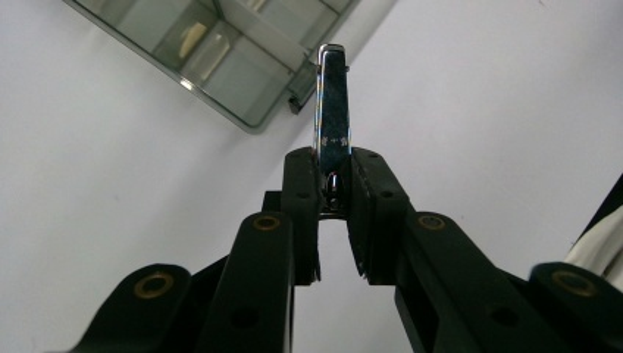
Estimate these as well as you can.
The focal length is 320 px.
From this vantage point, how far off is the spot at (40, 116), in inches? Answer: Approx. 7.5 in.
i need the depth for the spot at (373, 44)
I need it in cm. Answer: Approx. 20.9 cm.
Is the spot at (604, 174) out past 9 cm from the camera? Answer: Yes.
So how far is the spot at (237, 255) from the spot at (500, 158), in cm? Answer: Approx. 21.4 cm.
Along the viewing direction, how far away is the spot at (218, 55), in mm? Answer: Approx. 199 mm.
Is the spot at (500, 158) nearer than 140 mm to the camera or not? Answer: No.
